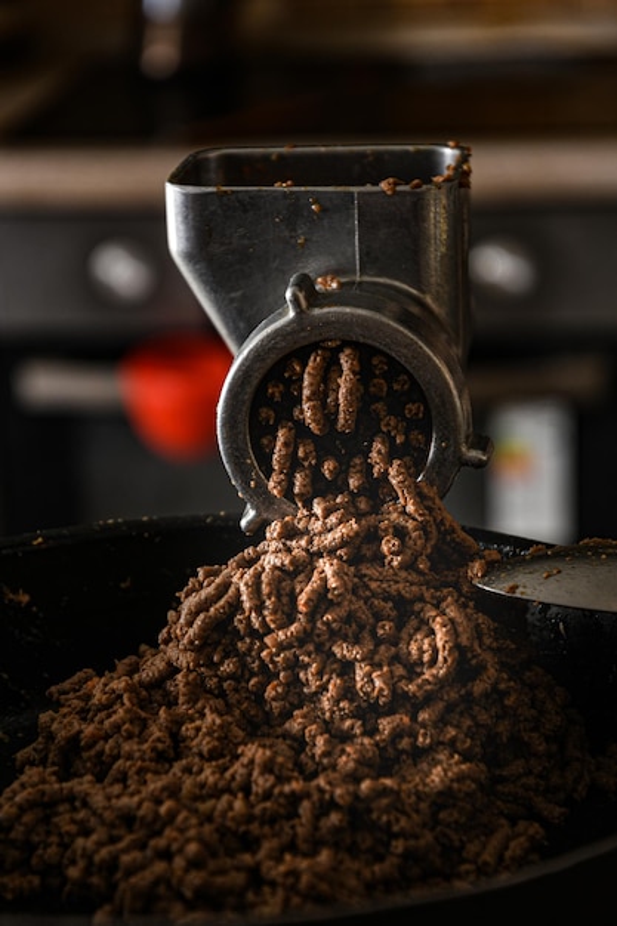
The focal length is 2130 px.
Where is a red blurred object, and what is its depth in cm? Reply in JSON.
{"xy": [175, 392], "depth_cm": 146.7}
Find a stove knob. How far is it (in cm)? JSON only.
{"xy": [123, 271], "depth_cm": 143.6}
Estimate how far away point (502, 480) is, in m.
1.53
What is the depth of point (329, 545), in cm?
88.9
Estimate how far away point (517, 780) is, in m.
0.88
